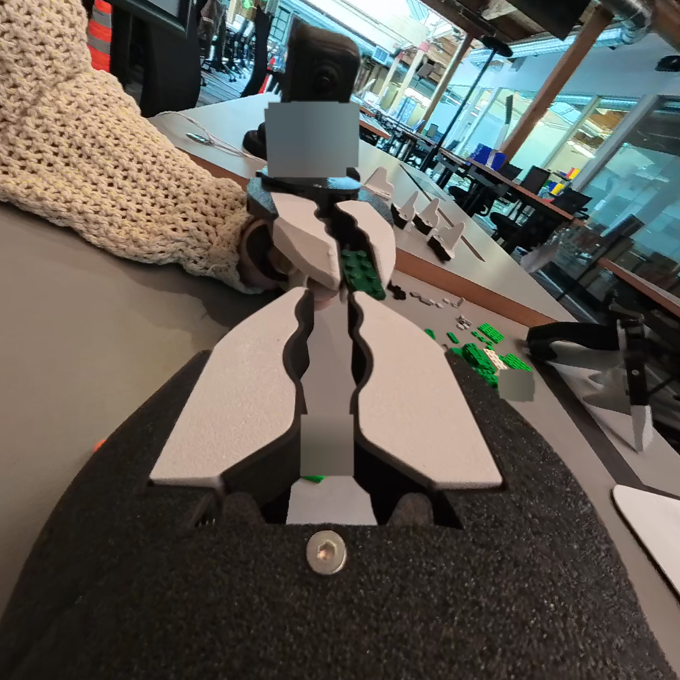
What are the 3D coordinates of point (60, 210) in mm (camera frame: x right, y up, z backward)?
(-198, 92, -226)

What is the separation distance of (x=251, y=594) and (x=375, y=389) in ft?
0.155

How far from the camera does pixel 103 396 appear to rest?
0.557 feet

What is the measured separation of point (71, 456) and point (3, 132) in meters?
0.241

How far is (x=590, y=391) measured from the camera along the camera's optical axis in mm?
474

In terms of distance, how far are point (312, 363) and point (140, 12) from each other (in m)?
0.591

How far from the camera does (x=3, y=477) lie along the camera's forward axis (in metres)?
0.131

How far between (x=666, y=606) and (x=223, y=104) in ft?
3.115

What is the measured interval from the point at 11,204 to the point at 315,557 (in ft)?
1.071

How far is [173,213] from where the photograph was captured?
24.7 centimetres

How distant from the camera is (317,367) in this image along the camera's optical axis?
260mm

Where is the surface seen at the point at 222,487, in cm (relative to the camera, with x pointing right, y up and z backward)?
(-2.2, -2.7, -6.3)

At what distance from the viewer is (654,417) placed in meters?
2.370

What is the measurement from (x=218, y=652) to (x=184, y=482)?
28 millimetres

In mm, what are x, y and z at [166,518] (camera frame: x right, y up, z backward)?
(-29, -30, -58)

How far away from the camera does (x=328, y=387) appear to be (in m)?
0.250

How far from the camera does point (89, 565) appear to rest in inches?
2.05

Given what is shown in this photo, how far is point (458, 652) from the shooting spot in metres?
0.044
